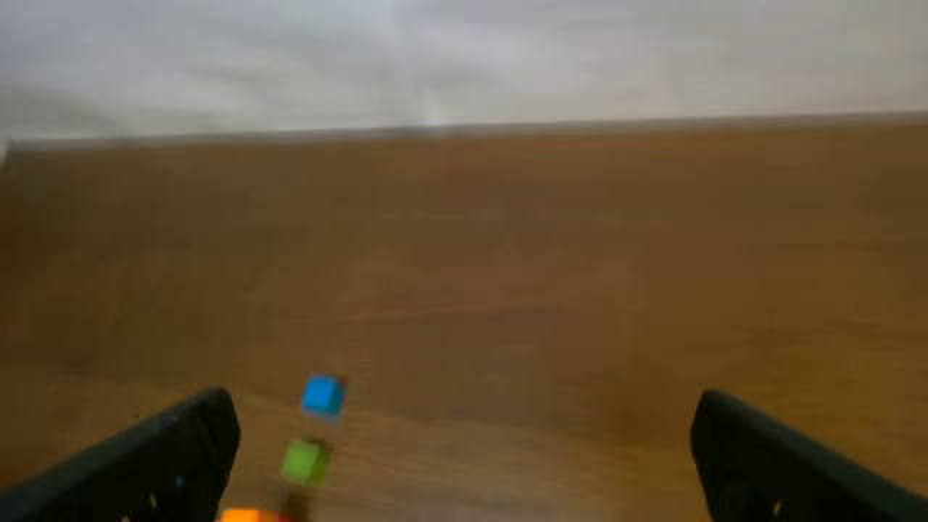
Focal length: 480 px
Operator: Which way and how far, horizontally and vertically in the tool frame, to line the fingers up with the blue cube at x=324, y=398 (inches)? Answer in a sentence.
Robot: To line the gripper up with the blue cube at x=324, y=398 in its own frame, it should move 5.2 in left and 9.4 in down.
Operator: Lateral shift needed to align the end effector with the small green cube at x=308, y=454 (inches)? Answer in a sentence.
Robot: The horizontal offset in the image from the tool tip to the small green cube at x=308, y=454 is 5.4 in left.
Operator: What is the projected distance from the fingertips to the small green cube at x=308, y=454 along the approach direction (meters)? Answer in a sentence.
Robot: Only counting the approach direction, the small green cube at x=308, y=454 is forward of the fingertip plane by 0.206 m.
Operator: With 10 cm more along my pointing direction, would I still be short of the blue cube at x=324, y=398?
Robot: Yes.
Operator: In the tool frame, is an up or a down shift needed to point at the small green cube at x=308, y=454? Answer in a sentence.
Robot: In the end effector's frame, pointing straight at the small green cube at x=308, y=454 requires the gripper to move down.
